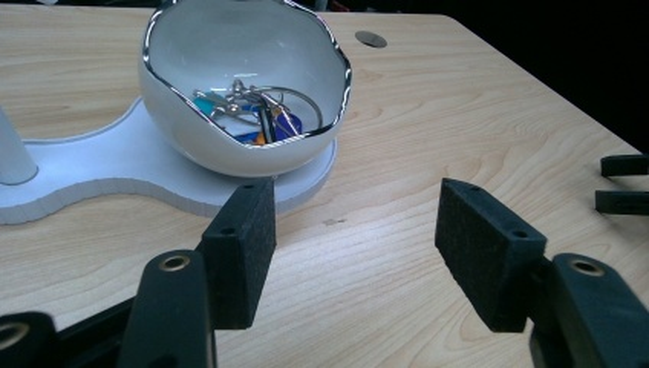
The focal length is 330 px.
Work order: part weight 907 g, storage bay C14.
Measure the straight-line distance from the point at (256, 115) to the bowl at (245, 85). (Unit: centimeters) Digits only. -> 3.7
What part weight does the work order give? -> The work order gives a part weight of 907 g.
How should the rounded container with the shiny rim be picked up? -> Grip it gently and keep it level, so that it isn't scratched and the small items inside don't spill.
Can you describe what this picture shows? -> Black gripper fingers reach over a pale wooden table towards a white bowl with a wavy silver rim, which holds small metal and coloured items and sits on a curved white base.
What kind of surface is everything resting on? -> Everything rests on a table with a light wood-grain top.
